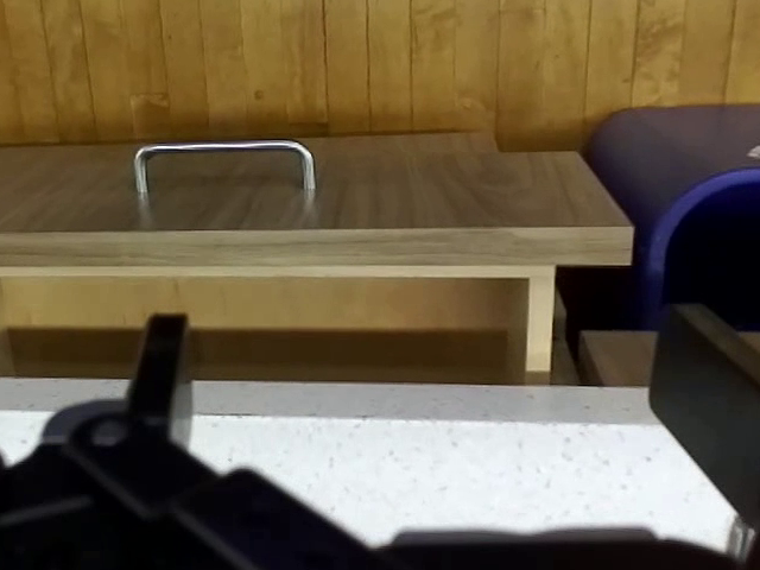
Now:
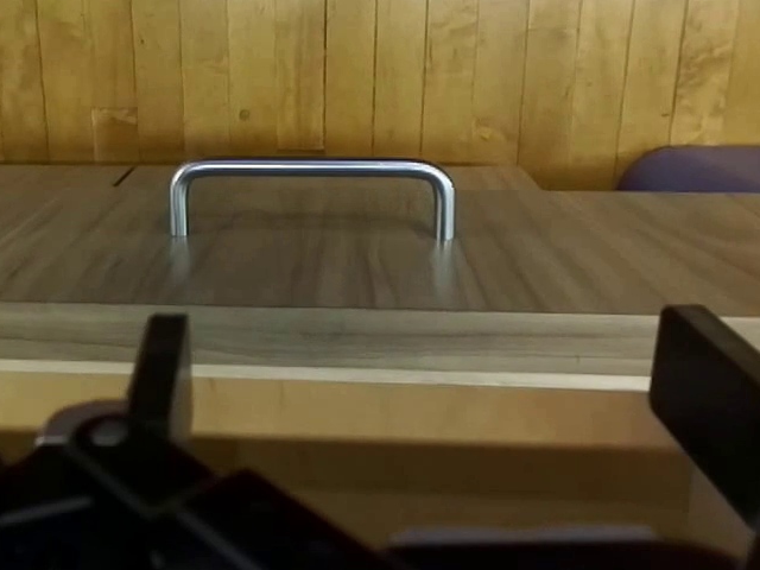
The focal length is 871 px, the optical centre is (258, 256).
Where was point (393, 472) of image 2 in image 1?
[300, 350]
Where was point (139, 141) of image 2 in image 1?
[171, 121]
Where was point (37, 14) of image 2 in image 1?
[82, 18]
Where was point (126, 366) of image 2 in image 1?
[100, 271]
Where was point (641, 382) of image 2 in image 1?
[404, 271]
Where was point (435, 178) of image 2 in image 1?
[300, 151]
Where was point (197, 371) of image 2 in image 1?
[141, 272]
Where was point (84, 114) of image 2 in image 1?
[125, 100]
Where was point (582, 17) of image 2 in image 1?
out of view
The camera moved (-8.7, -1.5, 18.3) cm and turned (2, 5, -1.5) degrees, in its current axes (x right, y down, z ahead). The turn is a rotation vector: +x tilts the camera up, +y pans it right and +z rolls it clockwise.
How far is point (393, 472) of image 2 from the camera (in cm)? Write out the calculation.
Same point in image 1: (300, 350)
Lens distortion: small
With the camera's turn undone = (300, 350) rotated by (-2, -5, 1.5) degrees = (221, 381)
Shift in x = 221 - 393 = -172 px
Pixels from centre = 221 - 258 = -37 px
Depth = (focal length * move right - pixels from centre * move ahead) / shift = (871 * (-8.7) - (-37) * 18.3) / (-172) = (-7577.7 - (-677.1)) / (-172) = -6900.6 / (-172) = 40.1 cm
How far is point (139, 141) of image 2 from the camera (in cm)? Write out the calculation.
Same point in image 1: (171, 121)
Lens distortion: small
With the camera's turn undone = (171, 121) rotated by (-2, -5, 1.5) degrees = (97, 147)
Shift in x = 97 - 139 = -42 px
Pixels from centre = 97 - 258 = -161 px
Depth = (focal length * move right - pixels from centre * move ahead) / shift = (871 * (-8.7) - (-161) * 18.3) / (-42) = (-7577.7 - (-2946.3)) / (-42) = -4631.4 / (-42) = 110.3 cm
